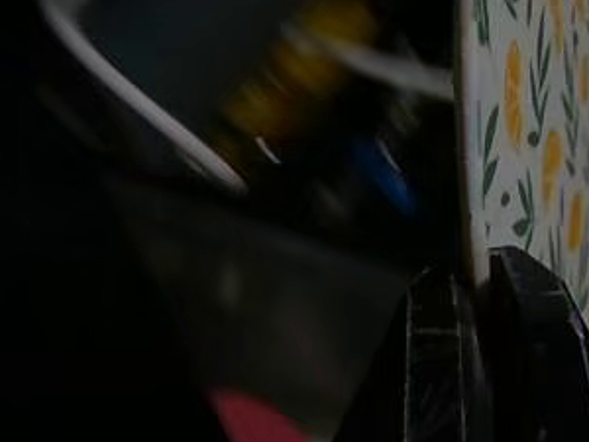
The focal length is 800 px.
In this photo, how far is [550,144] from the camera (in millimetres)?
169

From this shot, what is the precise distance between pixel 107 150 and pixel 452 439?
477mm

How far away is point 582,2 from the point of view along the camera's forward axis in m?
0.198

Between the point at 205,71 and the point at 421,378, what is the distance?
44.5cm

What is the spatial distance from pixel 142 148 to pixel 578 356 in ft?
1.537

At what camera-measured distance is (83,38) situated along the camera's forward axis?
51.9 centimetres

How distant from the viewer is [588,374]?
75 millimetres

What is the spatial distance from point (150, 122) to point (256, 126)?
5.98 inches

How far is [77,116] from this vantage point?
0.528m

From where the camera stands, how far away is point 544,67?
6.51 inches

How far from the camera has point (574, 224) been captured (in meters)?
0.190

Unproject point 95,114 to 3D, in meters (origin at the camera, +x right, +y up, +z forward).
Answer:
(-0.124, 0.067, 0.523)

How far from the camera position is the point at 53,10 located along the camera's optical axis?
530 millimetres

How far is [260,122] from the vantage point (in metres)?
0.651

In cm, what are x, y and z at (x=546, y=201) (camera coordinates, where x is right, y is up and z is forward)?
(5.4, 0.4, 16.7)

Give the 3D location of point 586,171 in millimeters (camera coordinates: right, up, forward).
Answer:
(75, 13, 199)

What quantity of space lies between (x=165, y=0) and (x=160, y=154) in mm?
97
